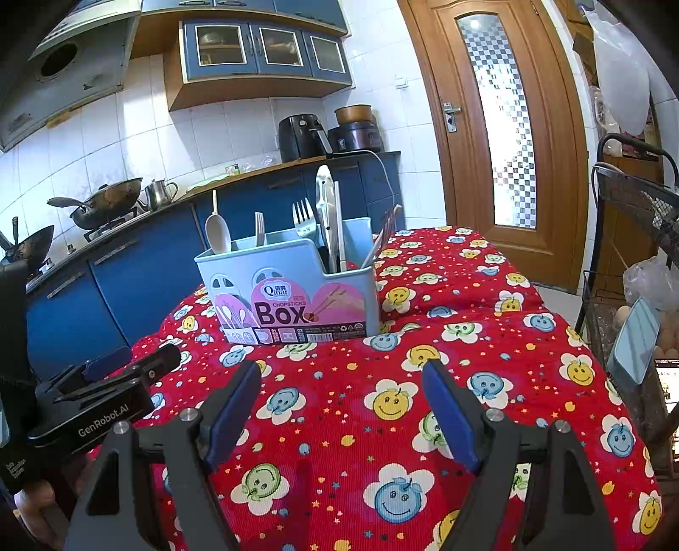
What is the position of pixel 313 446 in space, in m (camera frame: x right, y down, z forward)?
(-0.018, 0.104, 0.155)

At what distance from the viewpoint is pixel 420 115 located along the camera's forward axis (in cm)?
120.0

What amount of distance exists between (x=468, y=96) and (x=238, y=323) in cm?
151.7

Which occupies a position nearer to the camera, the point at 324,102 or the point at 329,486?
the point at 329,486

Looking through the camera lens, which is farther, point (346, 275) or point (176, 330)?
point (176, 330)

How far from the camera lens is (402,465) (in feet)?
0.421

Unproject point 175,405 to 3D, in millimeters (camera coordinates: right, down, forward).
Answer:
(-167, 113, 207)

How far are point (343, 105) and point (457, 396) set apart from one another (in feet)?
6.284

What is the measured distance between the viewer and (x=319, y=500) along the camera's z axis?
11.8 cm

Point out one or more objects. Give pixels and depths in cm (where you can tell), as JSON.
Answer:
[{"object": "air fryer", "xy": [304, 136], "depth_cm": 114.1}, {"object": "wooden door", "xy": [501, 140], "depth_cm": 99.5}, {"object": "wire rack", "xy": [641, 218]}]

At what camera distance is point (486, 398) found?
0.154m

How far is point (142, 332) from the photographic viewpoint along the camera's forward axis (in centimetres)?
63.2

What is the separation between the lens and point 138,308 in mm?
612

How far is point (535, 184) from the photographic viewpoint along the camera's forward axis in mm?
986

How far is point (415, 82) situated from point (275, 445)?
1.695 meters

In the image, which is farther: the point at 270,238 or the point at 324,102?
the point at 324,102

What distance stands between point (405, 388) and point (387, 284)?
0.560 feet

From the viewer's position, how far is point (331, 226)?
10.65 inches
